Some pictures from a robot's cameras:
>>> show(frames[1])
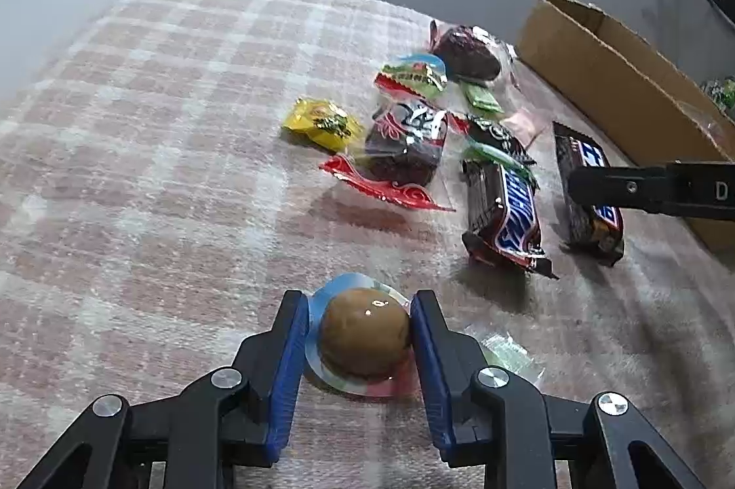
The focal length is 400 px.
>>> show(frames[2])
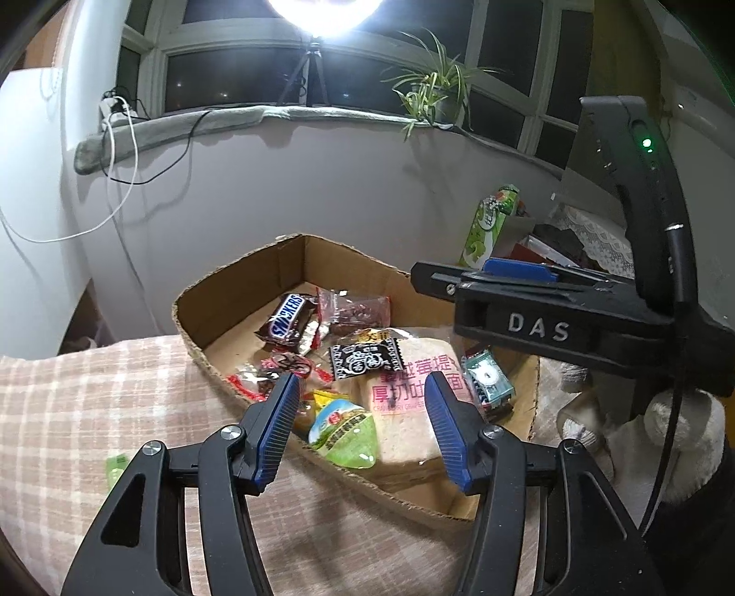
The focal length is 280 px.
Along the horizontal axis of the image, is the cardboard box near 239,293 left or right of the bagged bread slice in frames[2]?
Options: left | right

left

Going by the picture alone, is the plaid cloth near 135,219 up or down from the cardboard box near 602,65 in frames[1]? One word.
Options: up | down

down

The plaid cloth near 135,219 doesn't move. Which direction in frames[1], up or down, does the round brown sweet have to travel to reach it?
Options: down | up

up

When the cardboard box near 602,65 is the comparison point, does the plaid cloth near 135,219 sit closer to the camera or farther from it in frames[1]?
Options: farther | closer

closer

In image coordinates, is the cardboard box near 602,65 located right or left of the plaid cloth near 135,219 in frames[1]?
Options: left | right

right

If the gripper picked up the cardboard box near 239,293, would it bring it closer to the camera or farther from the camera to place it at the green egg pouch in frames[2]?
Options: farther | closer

closer

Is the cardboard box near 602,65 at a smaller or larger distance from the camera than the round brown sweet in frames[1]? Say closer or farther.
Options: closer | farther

farther

